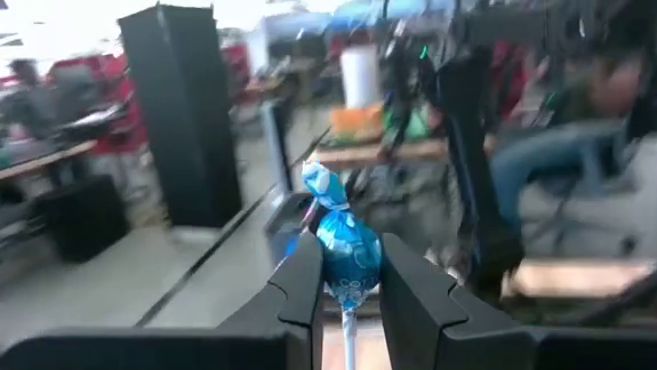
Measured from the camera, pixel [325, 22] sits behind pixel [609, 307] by 4.24 metres.
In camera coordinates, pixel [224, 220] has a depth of 3.21 metres.
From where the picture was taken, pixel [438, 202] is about 2.68 metres away.
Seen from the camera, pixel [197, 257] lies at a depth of 2.85 metres.
